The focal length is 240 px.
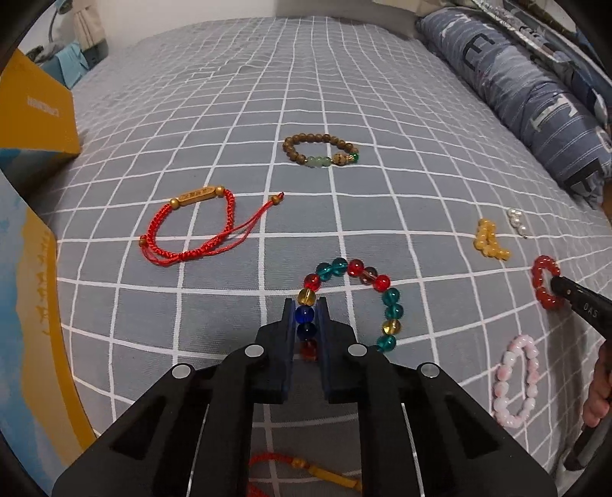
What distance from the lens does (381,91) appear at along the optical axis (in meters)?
0.328

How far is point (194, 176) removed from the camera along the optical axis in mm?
174

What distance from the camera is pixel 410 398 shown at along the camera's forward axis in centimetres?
6.2

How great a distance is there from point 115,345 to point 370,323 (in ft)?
0.517

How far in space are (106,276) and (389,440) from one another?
18.2 cm

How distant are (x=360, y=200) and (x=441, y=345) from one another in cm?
11.7

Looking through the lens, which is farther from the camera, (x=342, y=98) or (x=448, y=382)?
(x=342, y=98)

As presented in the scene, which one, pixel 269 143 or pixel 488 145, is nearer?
pixel 269 143

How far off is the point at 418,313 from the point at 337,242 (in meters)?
0.068

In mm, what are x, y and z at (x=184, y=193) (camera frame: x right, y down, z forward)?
(-94, -45, 164)

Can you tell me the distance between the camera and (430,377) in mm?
60

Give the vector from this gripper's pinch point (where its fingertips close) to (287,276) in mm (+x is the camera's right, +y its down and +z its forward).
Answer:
(-10, -20, 4)

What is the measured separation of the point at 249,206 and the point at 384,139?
16.8cm

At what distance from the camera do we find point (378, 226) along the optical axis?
159mm

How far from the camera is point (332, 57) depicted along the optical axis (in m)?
0.418

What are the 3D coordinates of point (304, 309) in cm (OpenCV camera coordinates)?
(0.0, 3.0, 11.7)

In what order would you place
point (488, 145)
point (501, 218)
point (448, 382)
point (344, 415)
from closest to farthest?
1. point (448, 382)
2. point (344, 415)
3. point (501, 218)
4. point (488, 145)

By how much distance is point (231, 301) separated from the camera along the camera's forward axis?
12.4 centimetres

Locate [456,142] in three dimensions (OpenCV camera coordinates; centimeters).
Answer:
(21.3, -15.2, 25.3)

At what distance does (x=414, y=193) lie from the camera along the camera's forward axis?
18.1 cm

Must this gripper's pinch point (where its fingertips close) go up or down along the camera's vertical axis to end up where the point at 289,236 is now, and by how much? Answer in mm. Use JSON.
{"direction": "up", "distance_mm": 44}

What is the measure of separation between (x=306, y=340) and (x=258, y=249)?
0.061 metres

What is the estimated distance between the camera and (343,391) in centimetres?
6.4

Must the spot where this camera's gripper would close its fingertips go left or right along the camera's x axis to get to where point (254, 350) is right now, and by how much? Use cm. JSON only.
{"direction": "left", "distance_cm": 1.8}

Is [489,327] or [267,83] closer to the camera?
[489,327]

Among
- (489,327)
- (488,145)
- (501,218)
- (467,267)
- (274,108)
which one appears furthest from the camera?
(488,145)

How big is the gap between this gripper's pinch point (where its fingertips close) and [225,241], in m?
0.065
